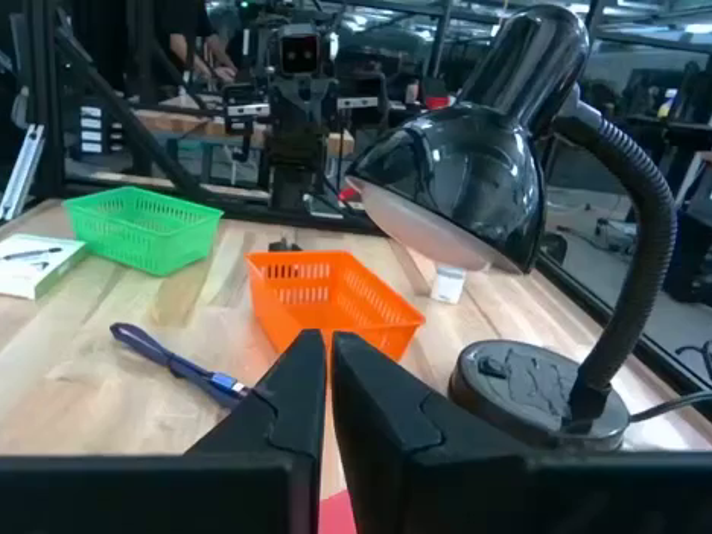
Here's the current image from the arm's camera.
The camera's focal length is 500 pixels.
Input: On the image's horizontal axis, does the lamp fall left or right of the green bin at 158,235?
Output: Right
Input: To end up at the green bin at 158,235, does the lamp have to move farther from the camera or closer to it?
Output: Farther
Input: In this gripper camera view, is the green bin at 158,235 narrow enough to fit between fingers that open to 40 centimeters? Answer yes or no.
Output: Yes
